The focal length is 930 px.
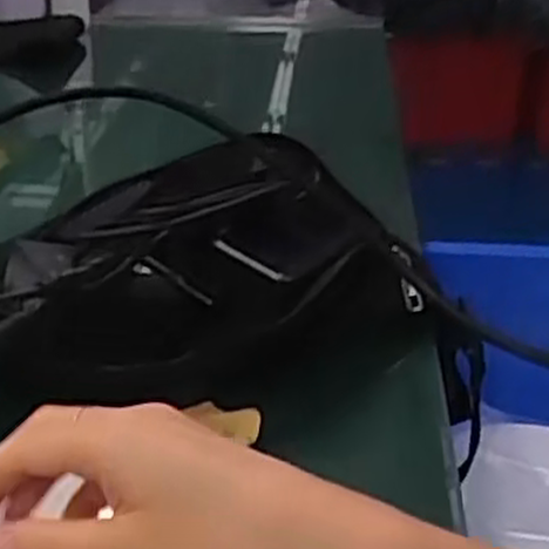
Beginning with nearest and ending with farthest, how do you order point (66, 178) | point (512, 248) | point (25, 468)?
point (25, 468) < point (512, 248) < point (66, 178)

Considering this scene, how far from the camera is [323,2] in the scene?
109.82 inches

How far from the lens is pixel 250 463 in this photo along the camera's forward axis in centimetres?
31.4

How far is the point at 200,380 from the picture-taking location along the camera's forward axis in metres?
0.492

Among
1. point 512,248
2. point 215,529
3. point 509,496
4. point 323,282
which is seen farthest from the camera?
point 512,248

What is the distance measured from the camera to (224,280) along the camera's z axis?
497 millimetres

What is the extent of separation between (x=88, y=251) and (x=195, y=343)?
8.0cm

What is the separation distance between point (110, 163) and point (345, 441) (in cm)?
104.4

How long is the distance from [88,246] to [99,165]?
101.7 cm

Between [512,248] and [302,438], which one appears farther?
[512,248]

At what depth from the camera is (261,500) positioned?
0.302m

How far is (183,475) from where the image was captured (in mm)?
300

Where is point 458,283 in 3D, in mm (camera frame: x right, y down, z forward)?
(159, 8, 828)

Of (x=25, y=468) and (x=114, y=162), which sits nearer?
(x=25, y=468)

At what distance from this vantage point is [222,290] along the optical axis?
1.628 feet

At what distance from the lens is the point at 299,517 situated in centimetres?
30.1

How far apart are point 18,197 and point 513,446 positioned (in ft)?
3.080

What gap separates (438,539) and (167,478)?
0.296ft

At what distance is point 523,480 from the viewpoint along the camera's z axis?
763 millimetres

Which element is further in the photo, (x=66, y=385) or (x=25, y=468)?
(x=66, y=385)

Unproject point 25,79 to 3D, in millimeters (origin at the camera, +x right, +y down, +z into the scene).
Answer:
(-311, -244, 1142)

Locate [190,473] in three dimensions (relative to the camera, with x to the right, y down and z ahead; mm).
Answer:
(-27, 65, 302)

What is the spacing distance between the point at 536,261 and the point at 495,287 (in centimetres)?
4.1
